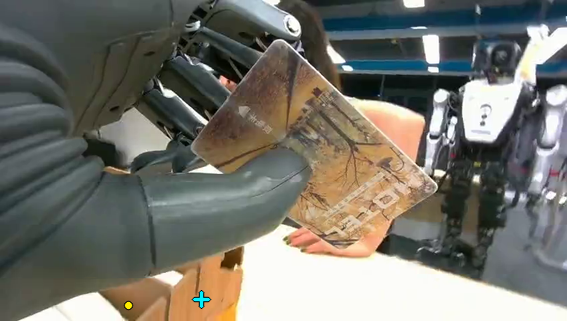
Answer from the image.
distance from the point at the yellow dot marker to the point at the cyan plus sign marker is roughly 4.3 centimeters
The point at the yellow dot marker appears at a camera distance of 17.5 centimeters.
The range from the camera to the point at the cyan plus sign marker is 19.3 centimeters.
